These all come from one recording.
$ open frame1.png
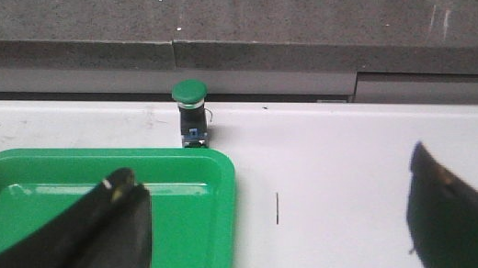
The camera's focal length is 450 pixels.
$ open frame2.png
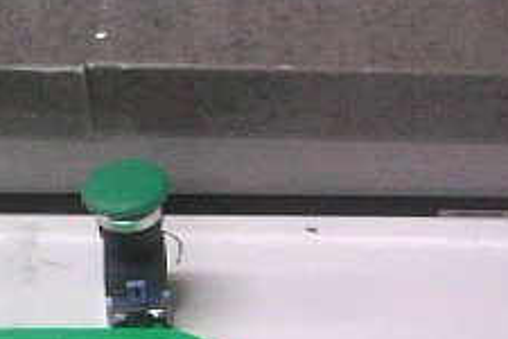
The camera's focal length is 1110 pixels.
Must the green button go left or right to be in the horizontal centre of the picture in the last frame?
right
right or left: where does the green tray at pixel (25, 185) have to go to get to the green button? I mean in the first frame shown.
right
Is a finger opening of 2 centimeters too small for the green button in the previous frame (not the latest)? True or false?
true
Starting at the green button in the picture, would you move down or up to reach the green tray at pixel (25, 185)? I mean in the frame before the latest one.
down
